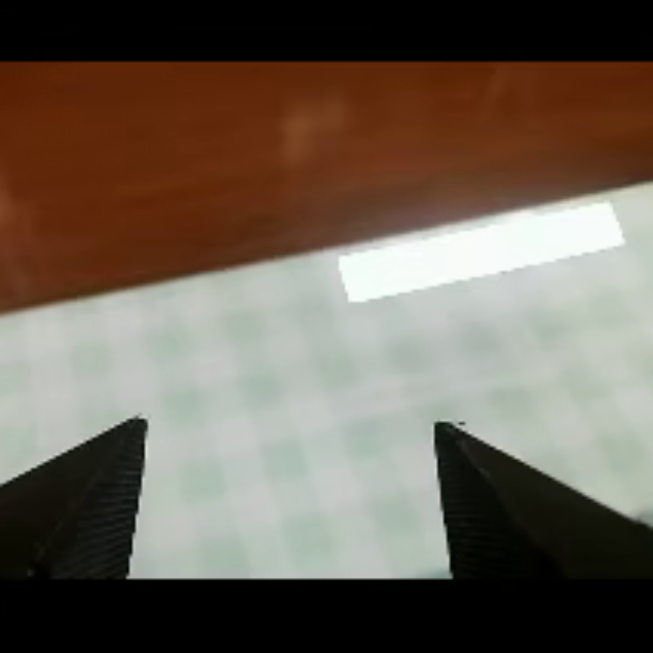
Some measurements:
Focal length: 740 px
Between the spot at pixel (x=515, y=435) and the spot at pixel (x=257, y=180), the one closer to the camera is the spot at pixel (x=515, y=435).
The depth of the spot at pixel (x=183, y=361) is 0.72 m.
From where the picture was taken, the spot at pixel (x=599, y=294) is about 0.80 m away.
Looking through the camera, the spot at pixel (x=383, y=417) is about 0.70 m away.
From where the picture was taken, the spot at pixel (x=241, y=244) is about 0.81 m away.
The distance from the camera to the spot at pixel (x=537, y=358) is 0.75 m.
The vector from the spot at pixel (x=515, y=435) to the spot at pixel (x=241, y=244) has a length of 0.35 m.
The 3D distance between the spot at pixel (x=599, y=294) and the spot at pixel (x=537, y=358) comes to 0.11 m.
